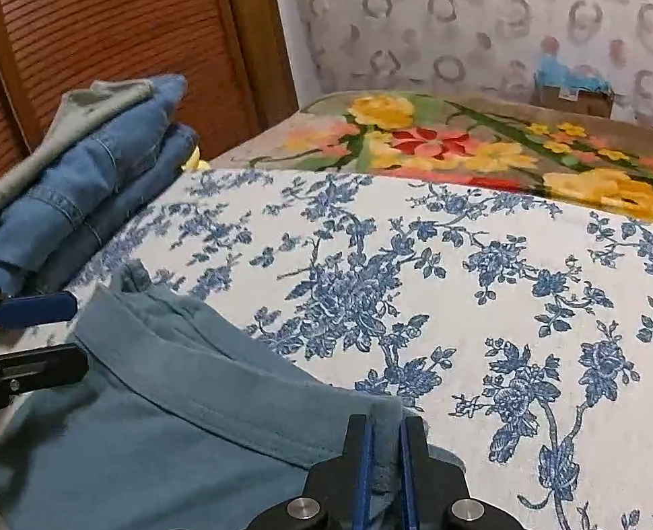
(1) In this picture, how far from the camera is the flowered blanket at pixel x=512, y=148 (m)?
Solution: ~0.93 m
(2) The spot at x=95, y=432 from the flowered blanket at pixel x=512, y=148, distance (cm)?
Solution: ~101 cm
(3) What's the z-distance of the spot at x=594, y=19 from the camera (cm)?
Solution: ~119 cm
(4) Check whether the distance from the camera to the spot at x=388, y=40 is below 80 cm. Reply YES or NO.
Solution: NO
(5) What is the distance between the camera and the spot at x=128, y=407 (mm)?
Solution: ~204 mm
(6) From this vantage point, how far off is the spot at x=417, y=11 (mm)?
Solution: ~1548 mm
